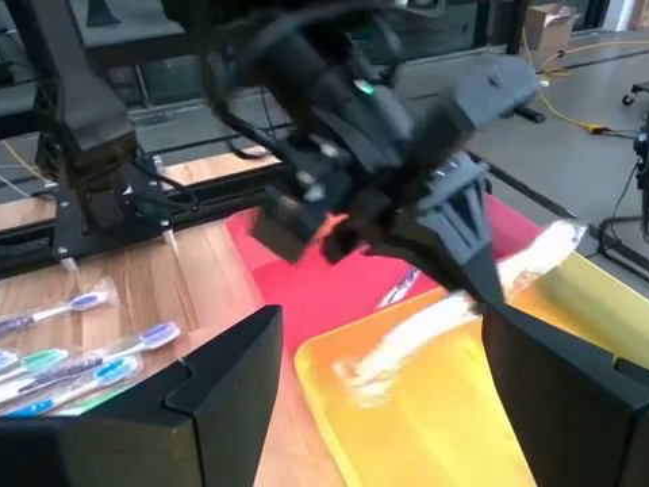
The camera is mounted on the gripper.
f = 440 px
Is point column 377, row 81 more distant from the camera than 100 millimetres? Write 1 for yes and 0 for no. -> 1
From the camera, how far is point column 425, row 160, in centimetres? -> 18.5 centimetres.
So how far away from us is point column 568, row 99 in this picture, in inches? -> 123.4 inches.
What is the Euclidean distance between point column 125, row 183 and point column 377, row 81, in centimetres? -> 38.6 centimetres.
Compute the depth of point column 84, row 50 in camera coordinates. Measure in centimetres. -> 41.5 centimetres.
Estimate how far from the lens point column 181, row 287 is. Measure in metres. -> 0.454 metres.
